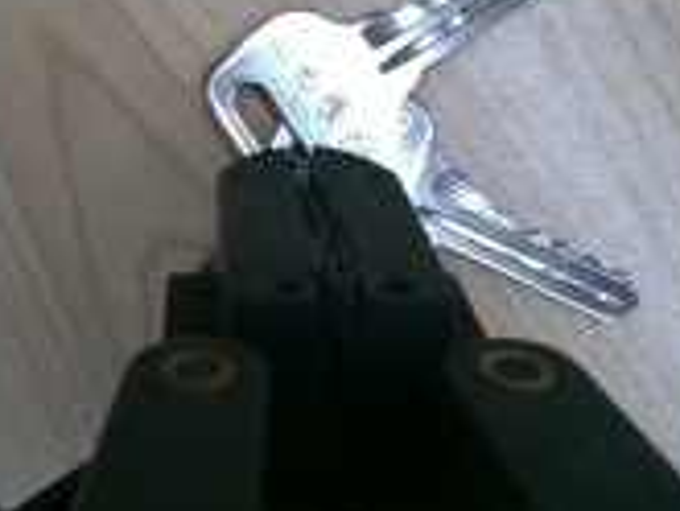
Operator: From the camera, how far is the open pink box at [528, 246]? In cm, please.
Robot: no open pink box in this image
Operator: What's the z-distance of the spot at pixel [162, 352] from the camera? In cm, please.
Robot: ~7.4 cm
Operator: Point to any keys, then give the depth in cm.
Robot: [385, 100], 11.6 cm
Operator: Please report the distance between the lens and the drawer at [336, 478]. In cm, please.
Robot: can't see any drawer
